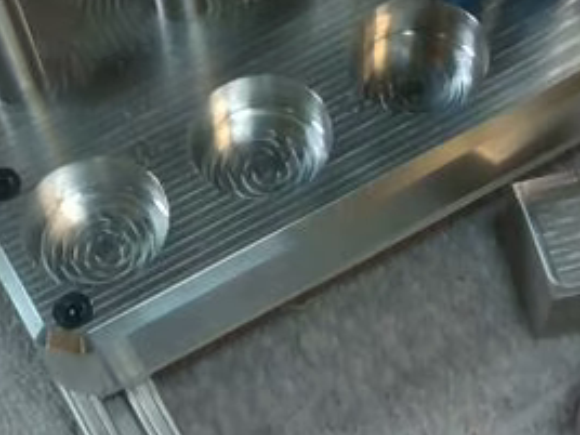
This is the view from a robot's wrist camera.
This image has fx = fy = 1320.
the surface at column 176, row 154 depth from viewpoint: 35.1 cm.
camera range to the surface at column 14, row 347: 38.6 cm.
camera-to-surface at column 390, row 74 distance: 36.4 cm.
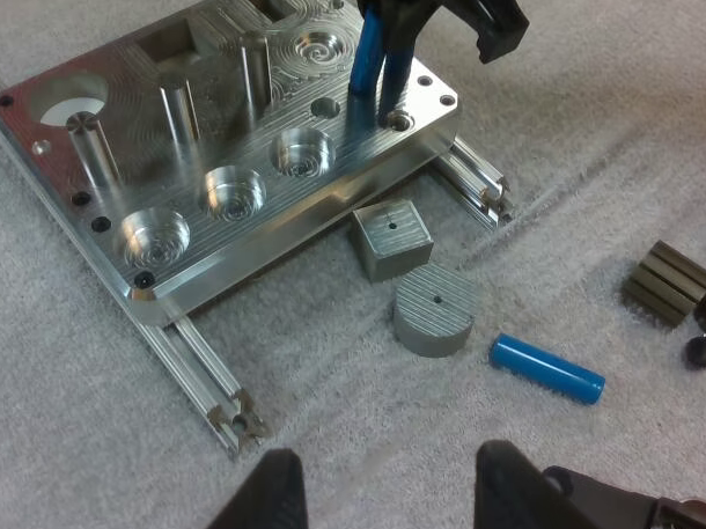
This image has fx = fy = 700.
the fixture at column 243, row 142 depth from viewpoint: 41.5 cm.
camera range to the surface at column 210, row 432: 37.6 cm.
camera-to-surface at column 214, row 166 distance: 40.3 cm.
